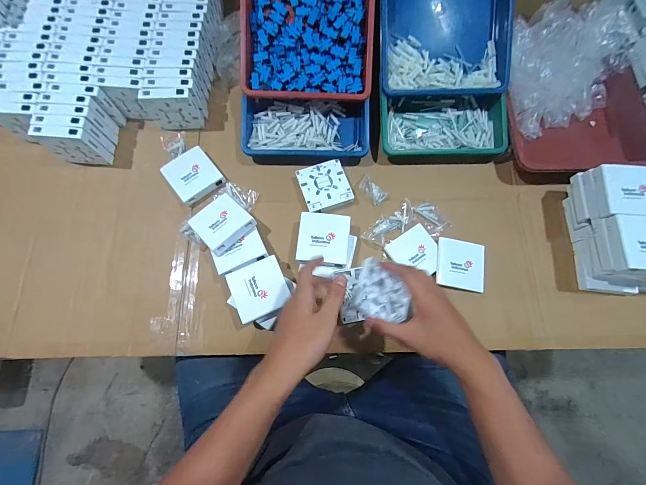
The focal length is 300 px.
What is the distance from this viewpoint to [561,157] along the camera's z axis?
648mm

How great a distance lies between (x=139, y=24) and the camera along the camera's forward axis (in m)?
0.575

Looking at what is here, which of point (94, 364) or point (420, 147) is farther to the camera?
point (94, 364)

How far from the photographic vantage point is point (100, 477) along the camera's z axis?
1.036 metres

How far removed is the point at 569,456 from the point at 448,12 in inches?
59.83

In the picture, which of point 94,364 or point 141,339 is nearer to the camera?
point 141,339

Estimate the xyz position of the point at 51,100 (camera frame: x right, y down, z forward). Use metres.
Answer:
(-0.472, -0.248, 0.528)

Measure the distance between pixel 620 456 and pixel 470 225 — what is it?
1264mm

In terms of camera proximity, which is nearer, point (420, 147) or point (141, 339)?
point (141, 339)

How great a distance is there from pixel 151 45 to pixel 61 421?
4.151ft

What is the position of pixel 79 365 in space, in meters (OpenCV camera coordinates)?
(-0.883, 0.446, 1.099)

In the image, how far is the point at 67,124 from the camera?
51.3 cm

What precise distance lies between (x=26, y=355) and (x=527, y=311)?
83.0cm

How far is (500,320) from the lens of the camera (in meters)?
0.522

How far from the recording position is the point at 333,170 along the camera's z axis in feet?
1.861

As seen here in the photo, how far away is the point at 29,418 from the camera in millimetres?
1090

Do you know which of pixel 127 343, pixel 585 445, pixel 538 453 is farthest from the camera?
pixel 585 445

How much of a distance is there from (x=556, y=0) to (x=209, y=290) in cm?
84.1

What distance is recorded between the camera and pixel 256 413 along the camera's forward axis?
1.033ft

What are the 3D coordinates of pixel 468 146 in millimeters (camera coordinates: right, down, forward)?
(284, -188, 593)

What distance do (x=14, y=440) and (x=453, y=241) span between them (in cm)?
158.3

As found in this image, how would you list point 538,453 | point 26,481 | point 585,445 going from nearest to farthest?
point 538,453, point 26,481, point 585,445

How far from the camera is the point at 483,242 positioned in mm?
562
